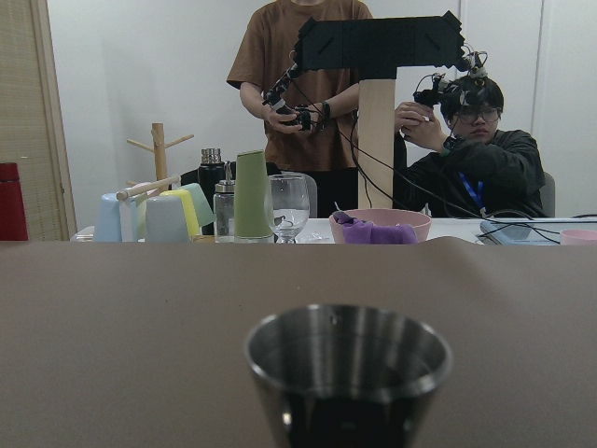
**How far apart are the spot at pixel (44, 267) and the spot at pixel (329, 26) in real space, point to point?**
Roughly 0.914 m.

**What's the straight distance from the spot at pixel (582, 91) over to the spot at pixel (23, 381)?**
Roughly 2.793 m.

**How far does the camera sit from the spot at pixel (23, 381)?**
Roughly 0.306 m.

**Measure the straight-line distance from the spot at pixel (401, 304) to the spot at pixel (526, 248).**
Roughly 0.283 m.

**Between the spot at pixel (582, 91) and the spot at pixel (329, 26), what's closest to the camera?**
The spot at pixel (329, 26).

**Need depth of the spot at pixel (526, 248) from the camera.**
Roughly 0.597 m.

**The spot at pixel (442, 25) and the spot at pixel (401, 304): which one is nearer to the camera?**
The spot at pixel (401, 304).

